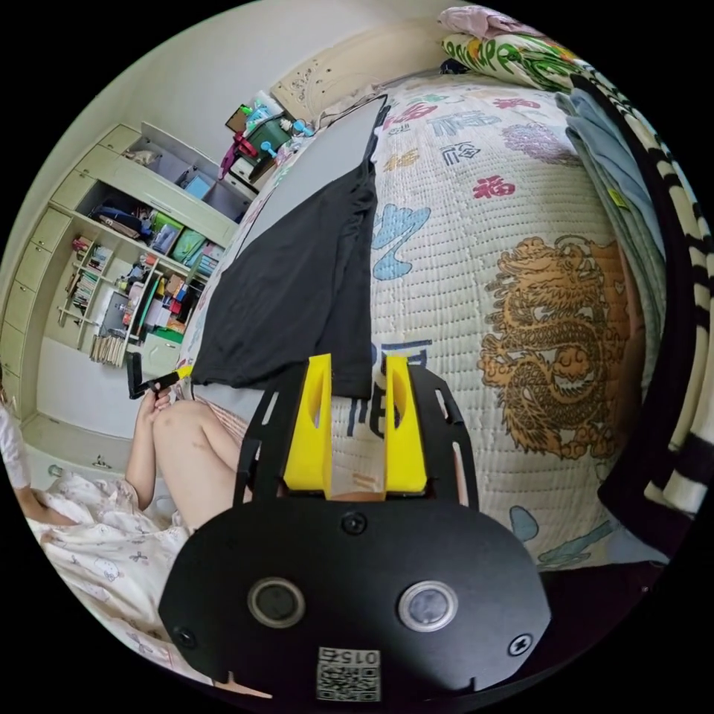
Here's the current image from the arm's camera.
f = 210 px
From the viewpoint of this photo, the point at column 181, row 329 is 208.8 cm away.
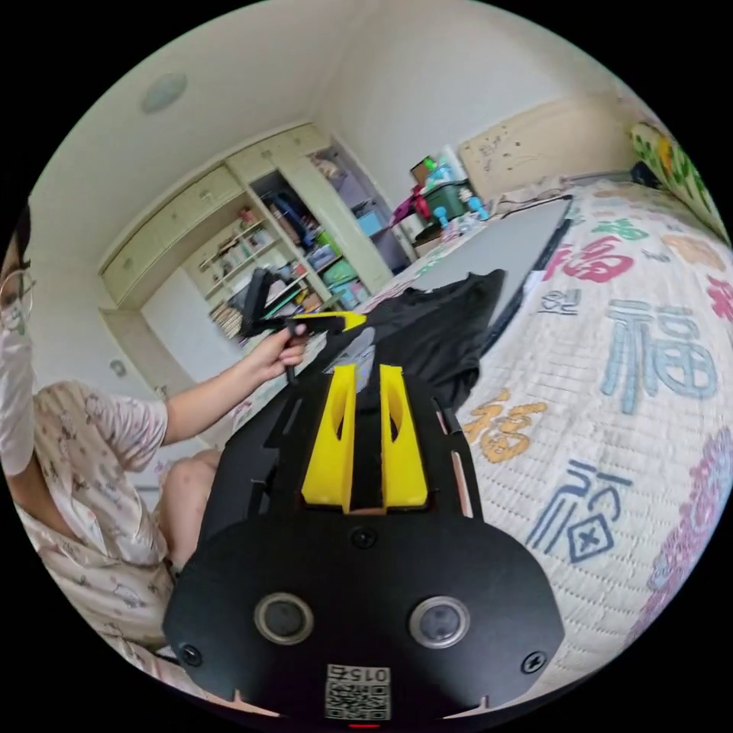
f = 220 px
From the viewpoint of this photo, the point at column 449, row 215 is 156.4 cm away.
